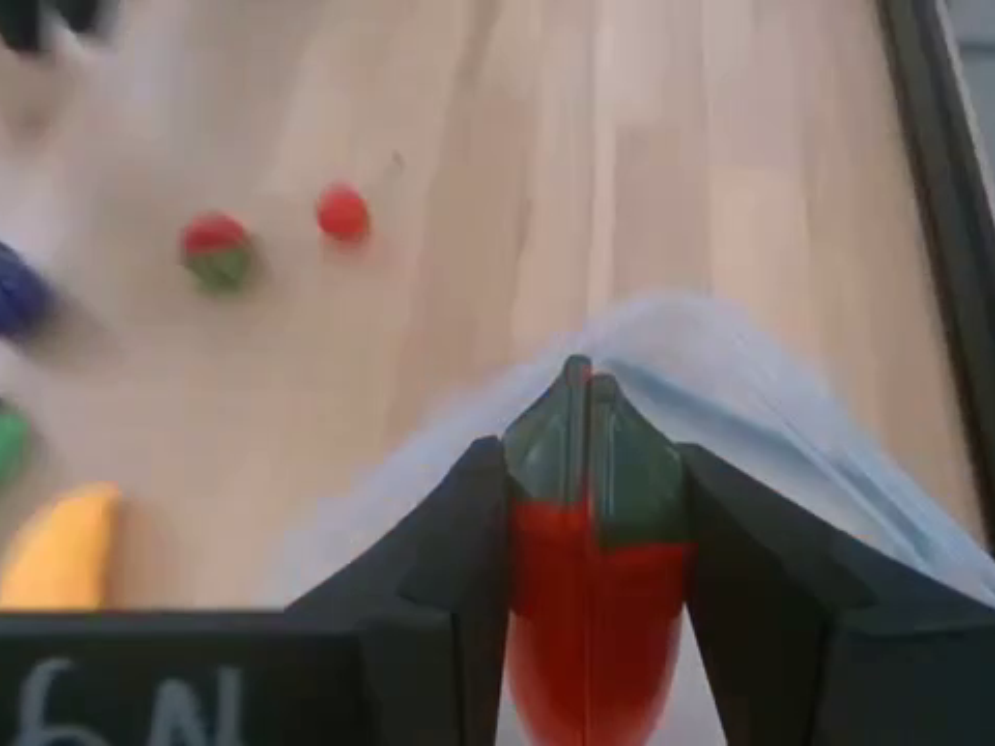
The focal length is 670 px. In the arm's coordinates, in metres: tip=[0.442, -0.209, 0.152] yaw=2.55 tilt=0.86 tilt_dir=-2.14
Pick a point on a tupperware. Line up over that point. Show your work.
Tupperware: pixel (786, 438)
Going straight down, the gripper lands at: (580, 484)
Offset right in the picture ≈ 0.095 m
Offset up in the picture ≈ 0.071 m
Picture right, in the arm's axes = (cos(yaw), sin(yaw)) = (cos(2.55), sin(2.55)) = (-0.830, 0.558)
Picture up, in the arm's axes = (-sin(yaw), cos(yaw)) = (-0.558, -0.830)
Move = offset right × picture right + offset up × picture up = 0.095 × (-0.830, 0.558) + 0.071 × (-0.558, -0.830) = (-0.118, -0.006) m
Goal = tip + move = (0.442, -0.209) + (-0.118, -0.006) = (0.324, -0.215) m
Distance to move = √((-0.118)² + (-0.006)²) = 0.118 m
Already lined up (within 0.02 m)? 0.118 ≥ 0.02, so no
